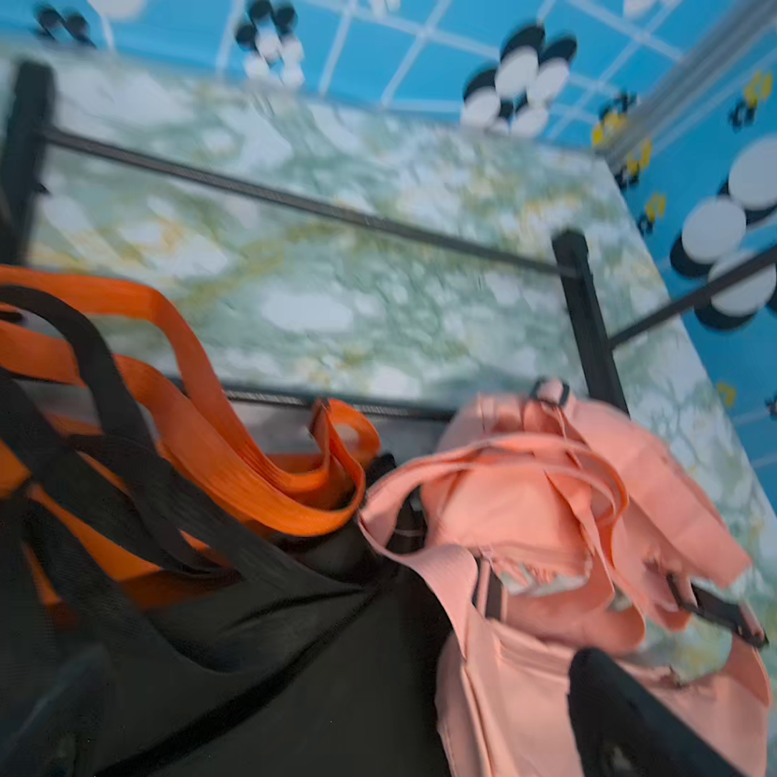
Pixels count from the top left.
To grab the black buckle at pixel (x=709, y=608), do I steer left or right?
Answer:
right
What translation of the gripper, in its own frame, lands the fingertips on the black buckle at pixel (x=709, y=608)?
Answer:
right by 30.2 cm, then down by 22.2 cm, then forward by 20.9 cm
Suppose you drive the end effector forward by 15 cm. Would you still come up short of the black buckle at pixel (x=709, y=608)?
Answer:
yep
